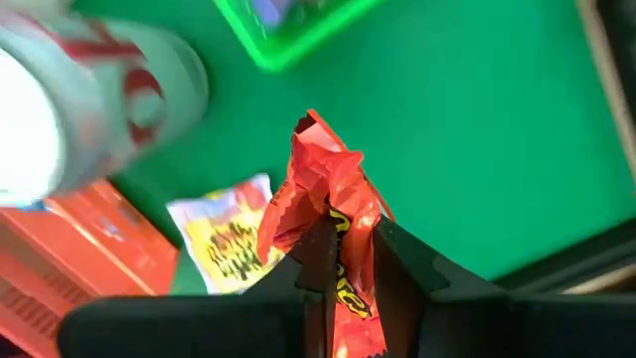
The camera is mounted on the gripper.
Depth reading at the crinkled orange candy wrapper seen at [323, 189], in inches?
Roughly 3.8 inches.

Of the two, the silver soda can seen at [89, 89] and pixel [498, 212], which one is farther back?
Pixel [498, 212].

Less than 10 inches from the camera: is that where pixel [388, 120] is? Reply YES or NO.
YES.

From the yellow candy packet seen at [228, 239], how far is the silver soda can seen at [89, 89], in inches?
Roughly 5.3 inches.

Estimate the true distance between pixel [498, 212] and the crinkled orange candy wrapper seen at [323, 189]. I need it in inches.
Roughly 7.6 inches.

